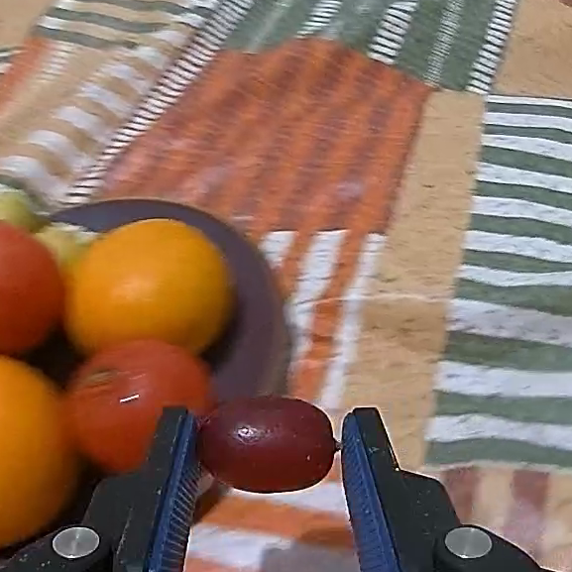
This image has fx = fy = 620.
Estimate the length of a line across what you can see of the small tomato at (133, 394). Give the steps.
True size ≈ 4.6 cm
Edge pixels: (75, 441), (190, 351)
Apparent size = √((190 - 75)² + (441 - 351)²) = 146 px
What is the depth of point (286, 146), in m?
0.328
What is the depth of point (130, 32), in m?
0.494
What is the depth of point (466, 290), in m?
0.231
